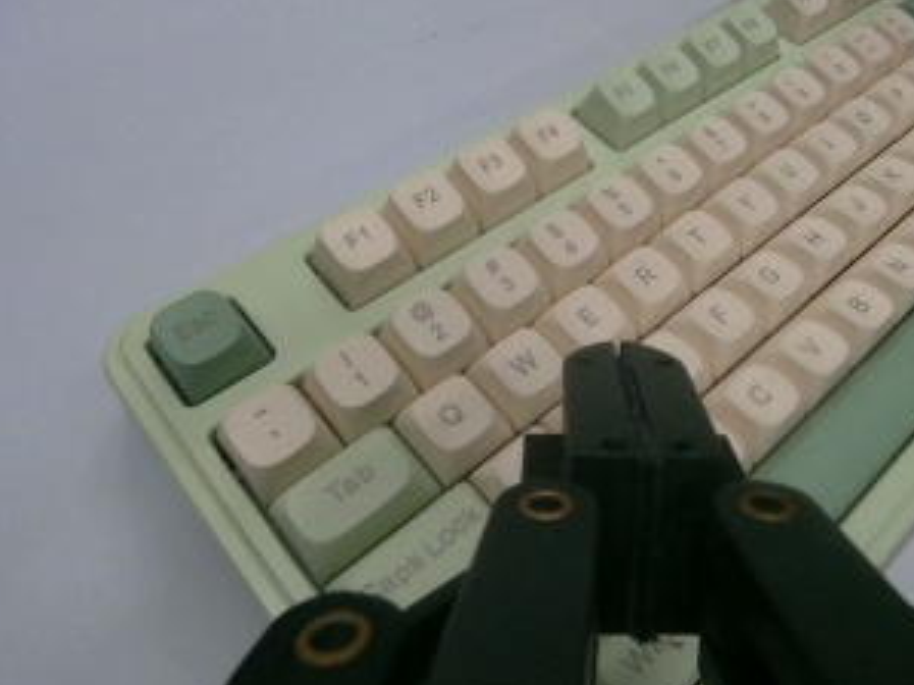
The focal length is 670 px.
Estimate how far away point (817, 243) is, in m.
0.17
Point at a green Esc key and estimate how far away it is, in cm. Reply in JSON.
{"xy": [206, 344], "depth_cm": 13.0}
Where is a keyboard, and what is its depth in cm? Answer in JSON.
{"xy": [836, 200], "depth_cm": 17.5}
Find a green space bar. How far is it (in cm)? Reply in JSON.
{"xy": [842, 444], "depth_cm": 13.7}
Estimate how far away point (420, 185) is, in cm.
15.6
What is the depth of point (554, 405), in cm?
14.0
